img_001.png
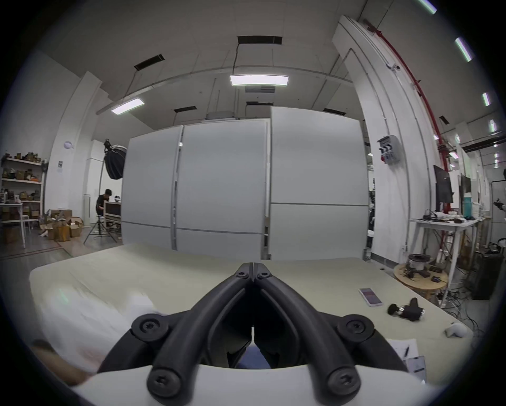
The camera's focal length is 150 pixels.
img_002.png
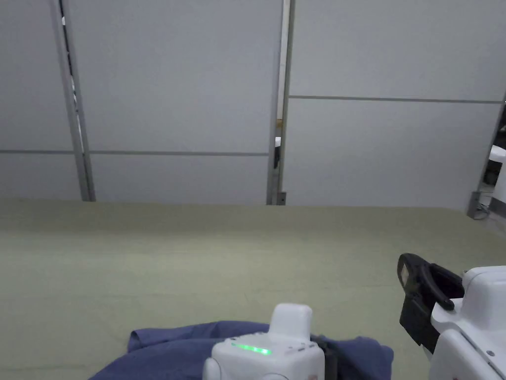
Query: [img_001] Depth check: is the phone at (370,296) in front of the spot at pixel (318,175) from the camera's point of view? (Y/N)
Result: Y.
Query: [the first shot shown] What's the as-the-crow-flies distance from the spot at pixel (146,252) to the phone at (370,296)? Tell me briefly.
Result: About 1.46 meters, straight-line.
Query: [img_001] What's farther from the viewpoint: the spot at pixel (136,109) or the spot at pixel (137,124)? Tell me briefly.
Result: My answer is the spot at pixel (137,124).
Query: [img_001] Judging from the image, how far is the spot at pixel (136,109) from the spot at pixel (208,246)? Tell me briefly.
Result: 8.39 meters
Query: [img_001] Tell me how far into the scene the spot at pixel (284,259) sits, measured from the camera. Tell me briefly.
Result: The spot at pixel (284,259) sits about 1.44 meters away.
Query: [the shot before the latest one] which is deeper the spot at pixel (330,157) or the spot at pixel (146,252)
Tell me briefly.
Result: The spot at pixel (330,157), by depth.
